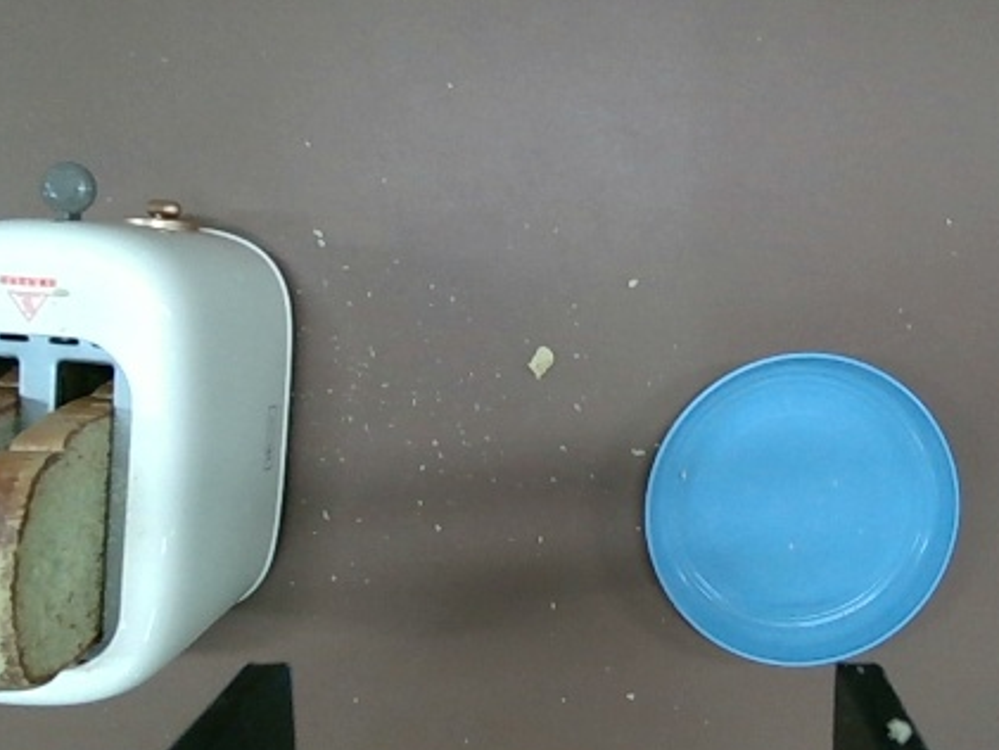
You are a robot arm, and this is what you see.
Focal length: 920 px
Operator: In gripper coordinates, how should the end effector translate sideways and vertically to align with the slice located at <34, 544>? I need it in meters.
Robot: left: 0.218 m, down: 0.035 m
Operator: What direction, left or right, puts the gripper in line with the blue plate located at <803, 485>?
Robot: right
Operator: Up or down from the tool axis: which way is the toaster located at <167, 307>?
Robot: up
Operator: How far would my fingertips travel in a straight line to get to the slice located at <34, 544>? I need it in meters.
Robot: 0.287 m
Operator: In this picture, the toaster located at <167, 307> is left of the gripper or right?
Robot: left
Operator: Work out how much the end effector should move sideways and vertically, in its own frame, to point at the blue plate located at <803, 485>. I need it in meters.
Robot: right: 0.124 m, down: 0.071 m
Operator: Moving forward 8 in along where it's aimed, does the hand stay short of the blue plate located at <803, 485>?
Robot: yes
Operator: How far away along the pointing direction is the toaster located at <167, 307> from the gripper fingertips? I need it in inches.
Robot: 9.9 in
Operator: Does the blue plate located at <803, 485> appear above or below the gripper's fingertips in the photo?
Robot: above
